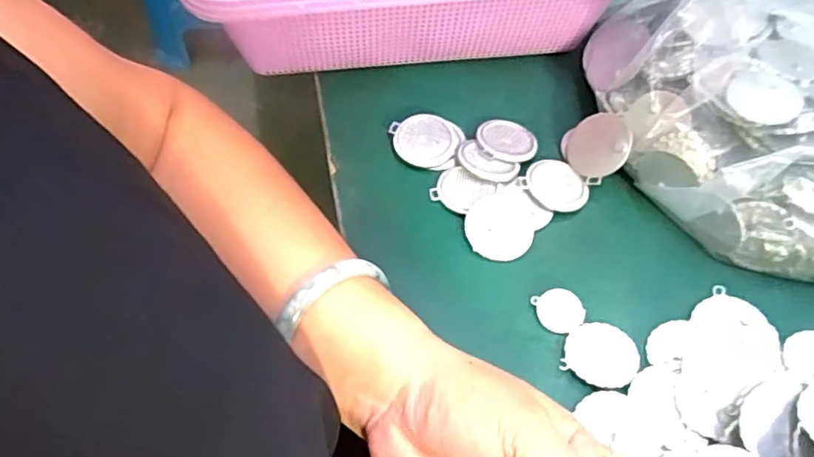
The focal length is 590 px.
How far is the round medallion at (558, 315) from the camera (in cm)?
32.5
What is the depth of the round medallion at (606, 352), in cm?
31.0
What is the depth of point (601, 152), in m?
0.36
